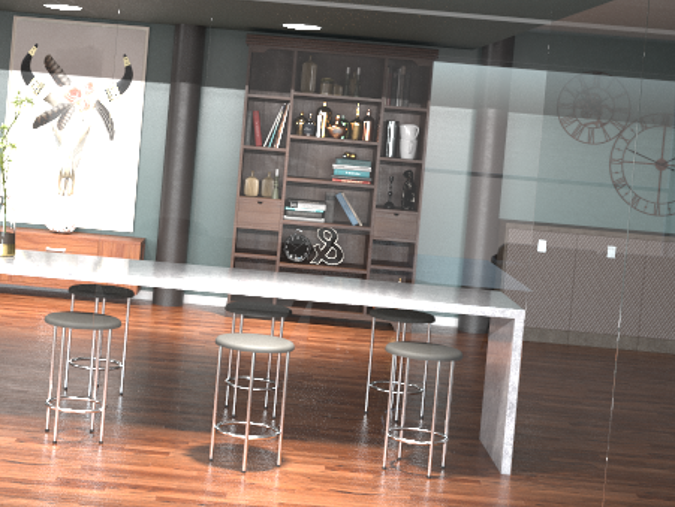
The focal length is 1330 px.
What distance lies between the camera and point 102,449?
13.0 feet

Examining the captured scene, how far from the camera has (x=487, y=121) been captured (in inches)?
154

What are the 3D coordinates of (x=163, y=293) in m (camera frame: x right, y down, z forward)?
(-0.51, 0.12, 3.93)

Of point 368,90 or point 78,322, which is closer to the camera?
point 368,90

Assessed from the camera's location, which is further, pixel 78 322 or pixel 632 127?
pixel 78 322

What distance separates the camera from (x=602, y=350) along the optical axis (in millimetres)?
3990

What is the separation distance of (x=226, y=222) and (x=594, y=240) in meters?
1.08

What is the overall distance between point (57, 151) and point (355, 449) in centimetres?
615

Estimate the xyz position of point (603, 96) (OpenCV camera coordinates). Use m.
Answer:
(0.78, -0.46, 3.92)

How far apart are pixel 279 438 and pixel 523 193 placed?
102 cm

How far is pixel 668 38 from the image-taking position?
12.8 feet

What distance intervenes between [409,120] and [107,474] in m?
1.38

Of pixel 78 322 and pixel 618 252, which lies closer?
pixel 618 252

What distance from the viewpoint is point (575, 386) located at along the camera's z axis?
4000mm

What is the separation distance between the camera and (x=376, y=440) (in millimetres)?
3992

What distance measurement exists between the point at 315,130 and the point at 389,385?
2.57 ft

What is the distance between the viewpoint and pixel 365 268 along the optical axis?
3.94 metres

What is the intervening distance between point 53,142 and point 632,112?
6416mm

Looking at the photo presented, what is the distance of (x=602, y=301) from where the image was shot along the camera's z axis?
3.98 metres

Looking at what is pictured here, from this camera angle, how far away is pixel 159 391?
3960 mm

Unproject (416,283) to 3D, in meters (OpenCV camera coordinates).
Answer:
(0.23, 0.09, 3.95)
